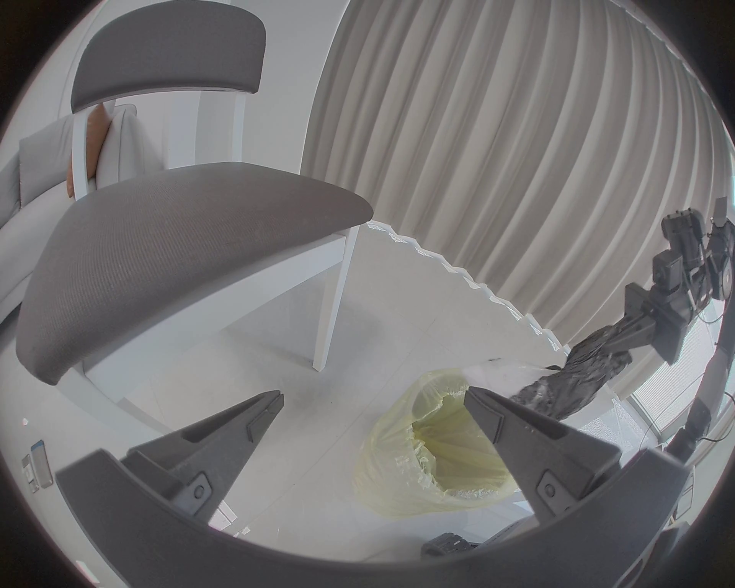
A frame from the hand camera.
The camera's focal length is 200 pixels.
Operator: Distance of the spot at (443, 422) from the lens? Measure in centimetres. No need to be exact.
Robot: The range from the camera to the spot at (443, 422) is 38 cm.
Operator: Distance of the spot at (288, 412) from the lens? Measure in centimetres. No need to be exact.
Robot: The range from the camera to the spot at (288, 412) is 42 cm.
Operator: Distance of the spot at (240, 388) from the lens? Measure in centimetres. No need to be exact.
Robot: The range from the camera to the spot at (240, 388) is 42 cm.
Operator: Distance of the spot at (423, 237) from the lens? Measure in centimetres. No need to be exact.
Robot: The range from the camera to the spot at (423, 237) is 137 cm.
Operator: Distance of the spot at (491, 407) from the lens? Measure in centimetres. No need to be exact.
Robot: The range from the camera to the spot at (491, 407) is 7 cm.
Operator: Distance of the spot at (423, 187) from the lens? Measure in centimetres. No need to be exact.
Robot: The range from the camera to the spot at (423, 187) is 122 cm.
